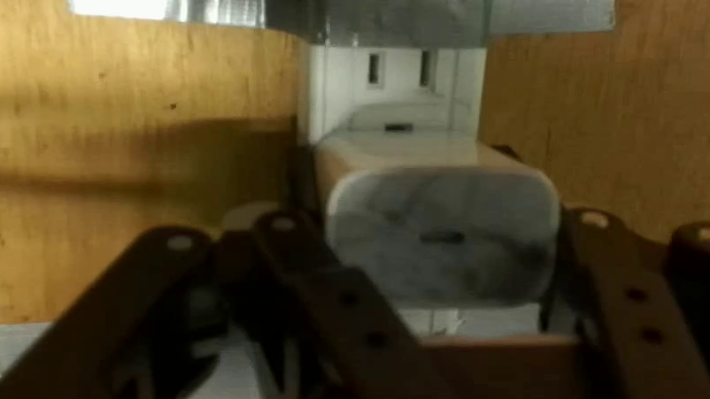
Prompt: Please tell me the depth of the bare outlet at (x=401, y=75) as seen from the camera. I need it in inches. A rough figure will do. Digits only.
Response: 6

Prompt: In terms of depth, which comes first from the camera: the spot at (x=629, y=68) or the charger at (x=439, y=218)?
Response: charger at (x=439, y=218)

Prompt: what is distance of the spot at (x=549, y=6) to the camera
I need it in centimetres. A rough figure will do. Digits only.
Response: 19

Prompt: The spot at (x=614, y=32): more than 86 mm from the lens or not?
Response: yes

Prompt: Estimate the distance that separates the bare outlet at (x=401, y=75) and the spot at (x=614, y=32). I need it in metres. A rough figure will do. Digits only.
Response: 0.08

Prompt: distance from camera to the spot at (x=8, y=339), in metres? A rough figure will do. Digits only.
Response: 0.19

